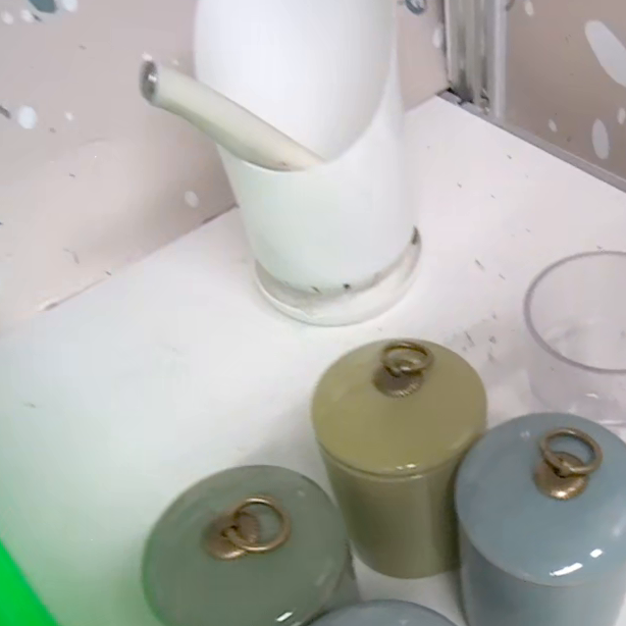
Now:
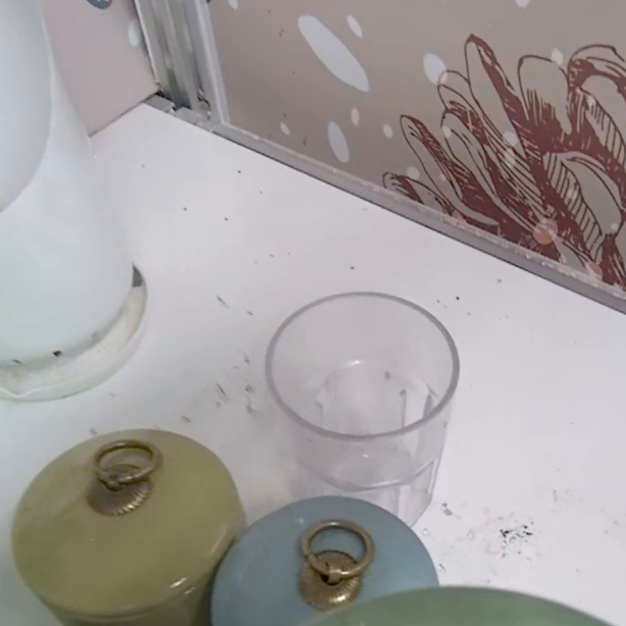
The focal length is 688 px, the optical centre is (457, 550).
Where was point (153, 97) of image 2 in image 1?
[444, 92]
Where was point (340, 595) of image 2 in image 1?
[567, 489]
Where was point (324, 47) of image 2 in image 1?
[605, 50]
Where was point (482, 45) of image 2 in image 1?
out of view
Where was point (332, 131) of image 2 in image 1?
[597, 129]
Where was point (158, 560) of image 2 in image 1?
[420, 437]
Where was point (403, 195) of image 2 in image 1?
out of view
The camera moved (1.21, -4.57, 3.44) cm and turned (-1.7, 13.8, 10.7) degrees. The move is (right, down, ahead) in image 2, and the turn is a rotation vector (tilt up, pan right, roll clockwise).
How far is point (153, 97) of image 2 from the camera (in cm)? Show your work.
Same point in image 1: (444, 92)
Lens distortion: small, but non-square pixels can throw off triangulation
Depth by eye ≈ 58.8 cm
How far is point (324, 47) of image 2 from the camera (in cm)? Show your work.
Same point in image 1: (605, 50)
Lens distortion: small, but non-square pixels can throw off triangulation
Depth by eye ≈ 52.7 cm
